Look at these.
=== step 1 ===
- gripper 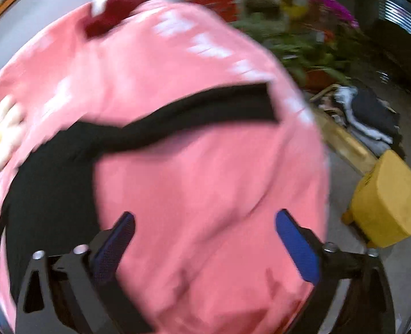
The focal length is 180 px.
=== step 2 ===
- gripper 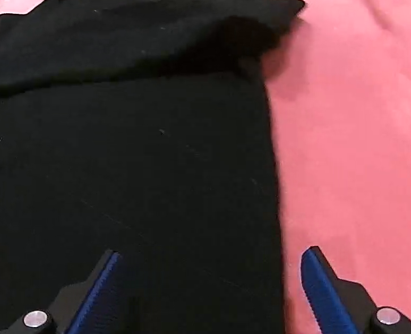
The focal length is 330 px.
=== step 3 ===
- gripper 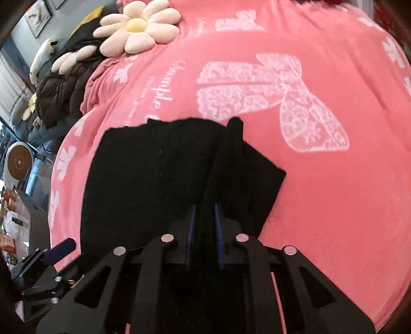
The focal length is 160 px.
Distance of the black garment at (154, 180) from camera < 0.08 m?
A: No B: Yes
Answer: A: No
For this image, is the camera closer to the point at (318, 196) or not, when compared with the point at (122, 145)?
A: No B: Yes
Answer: B: Yes
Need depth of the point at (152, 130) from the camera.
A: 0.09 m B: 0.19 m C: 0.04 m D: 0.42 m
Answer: B: 0.19 m
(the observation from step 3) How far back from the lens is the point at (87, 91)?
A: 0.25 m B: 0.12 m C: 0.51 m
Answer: C: 0.51 m
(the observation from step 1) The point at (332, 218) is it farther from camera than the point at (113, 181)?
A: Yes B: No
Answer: A: Yes
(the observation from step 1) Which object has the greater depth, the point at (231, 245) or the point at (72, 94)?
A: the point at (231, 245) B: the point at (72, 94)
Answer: B: the point at (72, 94)
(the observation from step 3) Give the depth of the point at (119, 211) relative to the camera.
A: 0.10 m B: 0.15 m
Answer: B: 0.15 m
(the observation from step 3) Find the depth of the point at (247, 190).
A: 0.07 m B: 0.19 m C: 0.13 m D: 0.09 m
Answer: C: 0.13 m
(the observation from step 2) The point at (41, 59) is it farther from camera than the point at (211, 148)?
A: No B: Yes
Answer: B: Yes
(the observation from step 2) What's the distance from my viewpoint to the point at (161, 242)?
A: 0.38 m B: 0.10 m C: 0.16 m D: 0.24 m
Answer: C: 0.16 m
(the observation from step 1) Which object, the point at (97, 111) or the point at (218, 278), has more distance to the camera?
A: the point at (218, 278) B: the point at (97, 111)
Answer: B: the point at (97, 111)
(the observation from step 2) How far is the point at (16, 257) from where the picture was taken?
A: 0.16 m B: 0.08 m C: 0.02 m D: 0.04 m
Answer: A: 0.16 m
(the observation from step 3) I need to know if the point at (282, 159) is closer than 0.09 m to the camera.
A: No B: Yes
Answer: A: No
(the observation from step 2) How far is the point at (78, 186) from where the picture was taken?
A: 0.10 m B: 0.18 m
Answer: B: 0.18 m
